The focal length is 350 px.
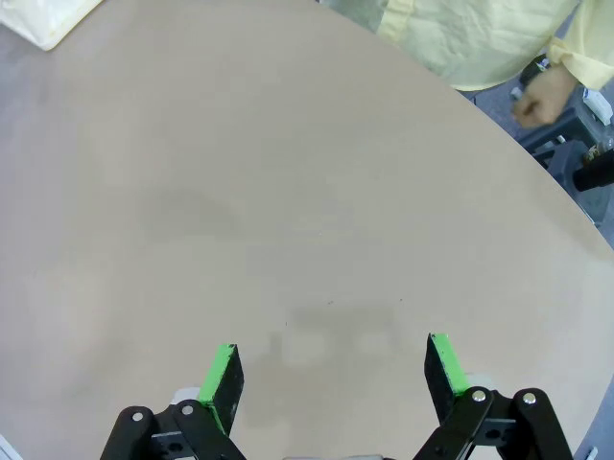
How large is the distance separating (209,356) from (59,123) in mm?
258

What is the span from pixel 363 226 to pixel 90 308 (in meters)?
0.231

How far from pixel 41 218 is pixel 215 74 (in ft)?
0.672

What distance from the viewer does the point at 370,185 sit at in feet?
0.913

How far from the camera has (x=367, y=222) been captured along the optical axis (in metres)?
0.273

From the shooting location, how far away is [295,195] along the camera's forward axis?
27.0 centimetres

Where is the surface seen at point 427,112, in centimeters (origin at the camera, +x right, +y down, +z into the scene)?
(10.7, -11.6, 29.6)

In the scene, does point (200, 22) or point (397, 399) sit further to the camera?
point (200, 22)

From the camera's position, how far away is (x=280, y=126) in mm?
279

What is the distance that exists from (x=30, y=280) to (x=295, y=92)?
290 millimetres

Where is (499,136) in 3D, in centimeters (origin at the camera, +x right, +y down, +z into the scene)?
(18.7, -10.1, 30.2)

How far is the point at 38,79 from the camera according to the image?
10.35 inches

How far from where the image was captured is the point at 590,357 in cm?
27.6

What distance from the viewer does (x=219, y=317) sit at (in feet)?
0.816

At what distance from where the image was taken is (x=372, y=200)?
27.6cm

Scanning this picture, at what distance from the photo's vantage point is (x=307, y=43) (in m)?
0.297

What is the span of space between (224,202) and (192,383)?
0.467 ft

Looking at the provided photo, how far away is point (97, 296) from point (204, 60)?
227mm

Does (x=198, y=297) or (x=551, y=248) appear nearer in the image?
(x=198, y=297)

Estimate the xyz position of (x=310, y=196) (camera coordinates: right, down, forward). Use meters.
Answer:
(-0.001, -0.032, 0.271)
